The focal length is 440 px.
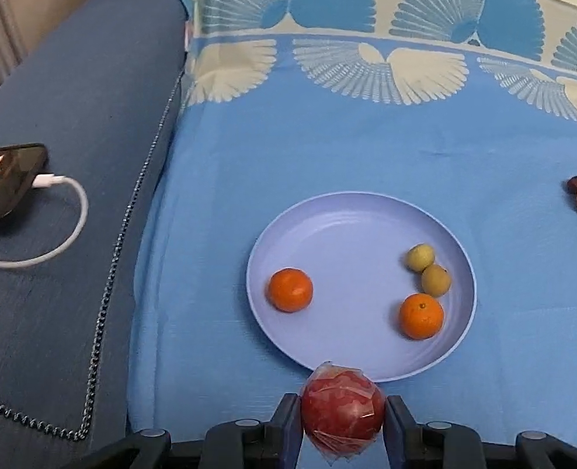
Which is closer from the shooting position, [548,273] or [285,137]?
[548,273]

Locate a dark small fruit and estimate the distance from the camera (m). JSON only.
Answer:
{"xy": [574, 184], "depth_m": 0.448}

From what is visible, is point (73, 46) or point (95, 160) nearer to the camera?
point (95, 160)

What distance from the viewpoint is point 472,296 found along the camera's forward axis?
13.61 inches

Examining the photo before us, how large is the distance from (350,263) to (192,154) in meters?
0.241

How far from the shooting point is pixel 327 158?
1.665 ft

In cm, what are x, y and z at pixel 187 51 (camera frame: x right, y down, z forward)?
(-15.8, -28.1, 61.0)

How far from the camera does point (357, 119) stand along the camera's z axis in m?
0.554

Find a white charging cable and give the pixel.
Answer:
(84, 209)

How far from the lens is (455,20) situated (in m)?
0.617

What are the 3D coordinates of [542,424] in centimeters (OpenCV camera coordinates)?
(20.7, 15.2, 28.6)

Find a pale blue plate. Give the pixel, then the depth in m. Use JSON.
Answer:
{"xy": [341, 237], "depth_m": 0.417}

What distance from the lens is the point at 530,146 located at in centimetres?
51.4

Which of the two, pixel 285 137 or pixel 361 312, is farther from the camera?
pixel 285 137

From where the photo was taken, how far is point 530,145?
1.688 ft

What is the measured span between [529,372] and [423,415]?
0.107 m

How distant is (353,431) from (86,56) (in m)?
0.469

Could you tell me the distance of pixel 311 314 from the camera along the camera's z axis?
1.201 ft

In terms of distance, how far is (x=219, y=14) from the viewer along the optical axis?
605mm

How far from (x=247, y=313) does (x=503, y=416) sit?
234 mm

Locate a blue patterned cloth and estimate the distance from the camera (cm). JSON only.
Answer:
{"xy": [474, 143], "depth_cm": 51.7}
